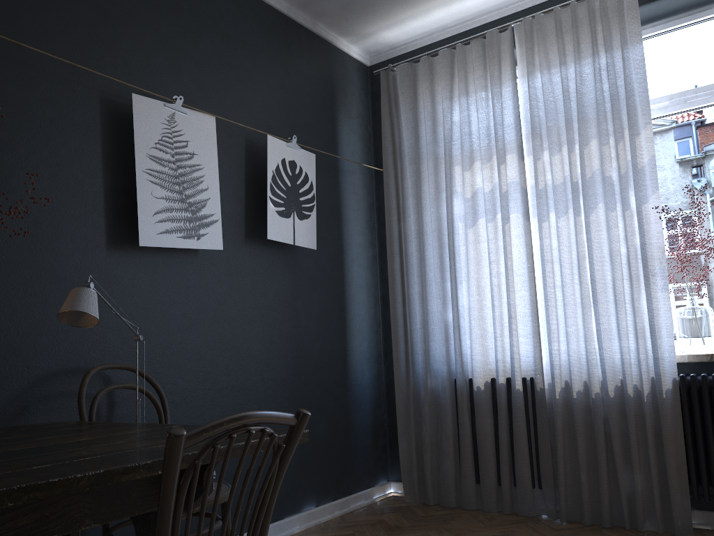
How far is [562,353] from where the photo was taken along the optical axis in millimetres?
3301

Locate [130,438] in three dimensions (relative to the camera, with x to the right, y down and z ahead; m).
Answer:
(-0.57, 0.40, 1.56)

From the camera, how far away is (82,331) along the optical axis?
2.43 meters

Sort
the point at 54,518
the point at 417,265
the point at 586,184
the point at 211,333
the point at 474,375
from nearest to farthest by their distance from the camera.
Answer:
the point at 54,518 → the point at 211,333 → the point at 586,184 → the point at 474,375 → the point at 417,265

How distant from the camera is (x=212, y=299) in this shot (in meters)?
2.99

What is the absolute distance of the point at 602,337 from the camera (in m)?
3.14

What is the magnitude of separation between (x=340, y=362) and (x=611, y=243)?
1.68 metres

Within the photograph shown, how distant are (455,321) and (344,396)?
81 centimetres

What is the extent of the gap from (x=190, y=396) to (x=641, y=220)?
2346 millimetres

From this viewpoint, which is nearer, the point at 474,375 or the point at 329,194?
the point at 474,375

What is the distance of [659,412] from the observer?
117 inches

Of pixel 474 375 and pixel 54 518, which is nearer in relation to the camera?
pixel 54 518

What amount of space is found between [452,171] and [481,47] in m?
0.76

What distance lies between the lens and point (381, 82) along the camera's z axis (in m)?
4.09

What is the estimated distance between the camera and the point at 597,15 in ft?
10.9

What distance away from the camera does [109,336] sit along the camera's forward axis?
2.53 metres

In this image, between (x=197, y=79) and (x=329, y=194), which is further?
(x=329, y=194)

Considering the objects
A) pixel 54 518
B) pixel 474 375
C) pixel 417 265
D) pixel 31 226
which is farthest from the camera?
pixel 417 265

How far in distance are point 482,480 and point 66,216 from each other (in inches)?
100

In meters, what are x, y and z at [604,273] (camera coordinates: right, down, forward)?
(1.28, -0.02, 3.20)

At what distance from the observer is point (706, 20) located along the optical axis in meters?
3.37

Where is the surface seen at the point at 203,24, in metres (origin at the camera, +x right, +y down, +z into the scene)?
(-0.78, -1.29, 3.15)

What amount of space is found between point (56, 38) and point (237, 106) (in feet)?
3.23
